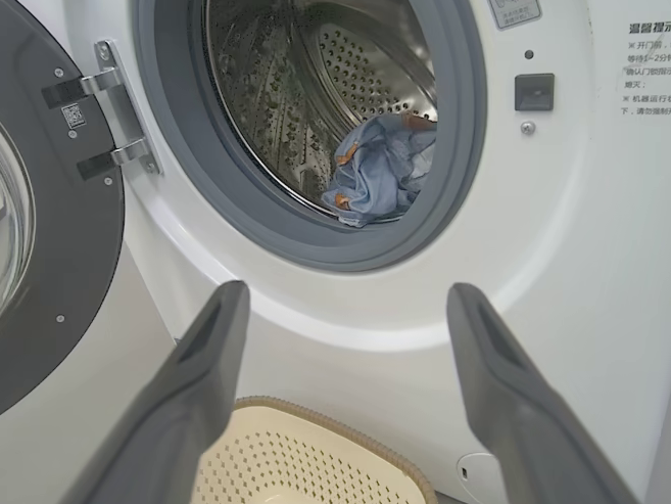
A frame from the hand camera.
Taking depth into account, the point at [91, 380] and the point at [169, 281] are 32.8 centimetres apart.
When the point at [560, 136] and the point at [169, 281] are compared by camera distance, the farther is the point at [169, 281].
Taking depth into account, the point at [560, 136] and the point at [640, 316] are 12.3 centimetres apart.
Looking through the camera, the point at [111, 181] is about 49.3 centimetres away.
